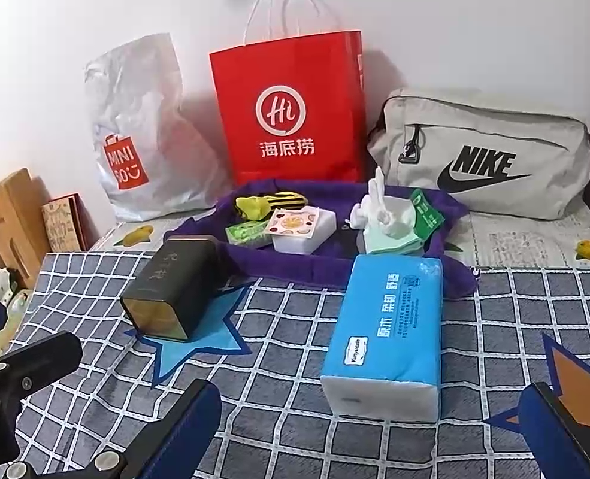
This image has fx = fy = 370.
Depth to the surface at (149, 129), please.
0.557 m.
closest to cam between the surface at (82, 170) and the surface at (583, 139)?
The surface at (583, 139).
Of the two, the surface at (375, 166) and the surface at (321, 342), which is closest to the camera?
The surface at (321, 342).
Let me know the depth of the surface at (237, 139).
0.630 m.
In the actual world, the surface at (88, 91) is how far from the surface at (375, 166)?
0.539 m.
